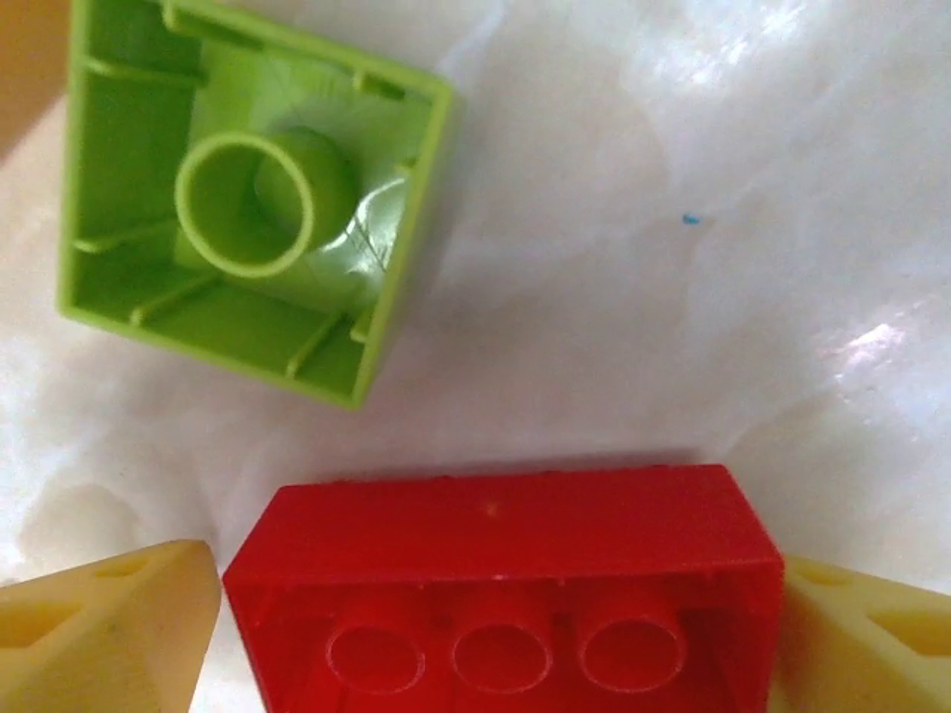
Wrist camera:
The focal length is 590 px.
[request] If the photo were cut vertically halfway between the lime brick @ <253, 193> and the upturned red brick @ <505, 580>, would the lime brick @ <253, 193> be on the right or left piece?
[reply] Left
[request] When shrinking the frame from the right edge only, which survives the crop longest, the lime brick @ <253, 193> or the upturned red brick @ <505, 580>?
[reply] The lime brick
